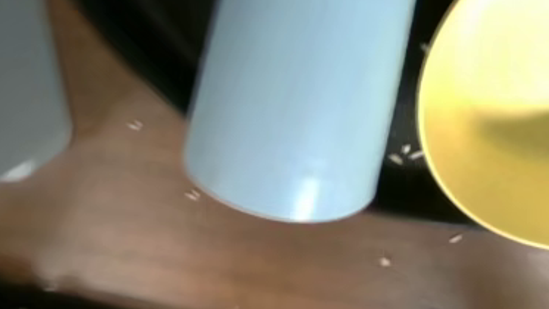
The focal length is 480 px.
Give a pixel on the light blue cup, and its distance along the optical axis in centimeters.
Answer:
(302, 71), 14.6 centimeters

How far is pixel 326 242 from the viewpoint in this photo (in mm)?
270

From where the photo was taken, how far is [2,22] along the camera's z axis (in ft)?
0.674

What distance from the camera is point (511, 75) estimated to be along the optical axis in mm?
197

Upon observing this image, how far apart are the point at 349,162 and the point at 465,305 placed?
0.537 ft

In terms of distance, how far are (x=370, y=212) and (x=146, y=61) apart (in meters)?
0.135

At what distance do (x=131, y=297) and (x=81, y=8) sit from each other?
8.36 inches

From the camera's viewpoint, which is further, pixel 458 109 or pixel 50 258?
pixel 50 258

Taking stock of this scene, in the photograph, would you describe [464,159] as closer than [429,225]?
Yes

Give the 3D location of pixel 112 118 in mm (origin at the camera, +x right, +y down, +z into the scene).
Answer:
(-88, -20, 259)

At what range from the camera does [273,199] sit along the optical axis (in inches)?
6.15

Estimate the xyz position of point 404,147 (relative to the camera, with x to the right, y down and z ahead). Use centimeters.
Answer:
(6.1, -0.3, 22.7)

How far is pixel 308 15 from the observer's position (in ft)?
0.465

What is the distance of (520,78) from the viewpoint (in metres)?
0.197

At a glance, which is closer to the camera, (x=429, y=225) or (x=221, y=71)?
(x=221, y=71)

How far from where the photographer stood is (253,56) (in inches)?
5.83

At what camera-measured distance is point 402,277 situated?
0.888 feet

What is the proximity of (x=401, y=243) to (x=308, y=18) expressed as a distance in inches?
6.18
